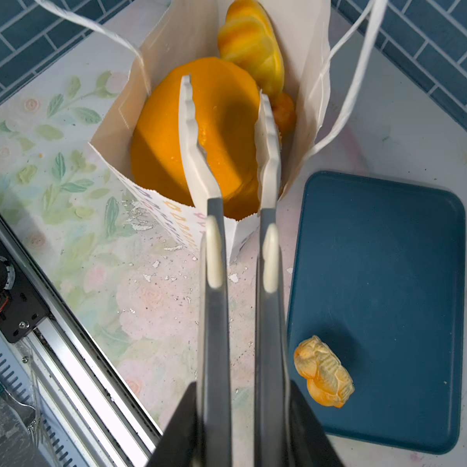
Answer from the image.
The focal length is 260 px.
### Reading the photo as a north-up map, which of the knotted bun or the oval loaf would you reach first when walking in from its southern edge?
the knotted bun

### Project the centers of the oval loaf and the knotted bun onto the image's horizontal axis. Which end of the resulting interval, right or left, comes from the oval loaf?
left

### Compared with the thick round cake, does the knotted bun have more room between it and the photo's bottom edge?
no

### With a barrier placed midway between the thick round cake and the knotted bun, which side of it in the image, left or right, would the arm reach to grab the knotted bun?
right

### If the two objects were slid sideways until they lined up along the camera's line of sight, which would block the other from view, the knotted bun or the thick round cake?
the thick round cake

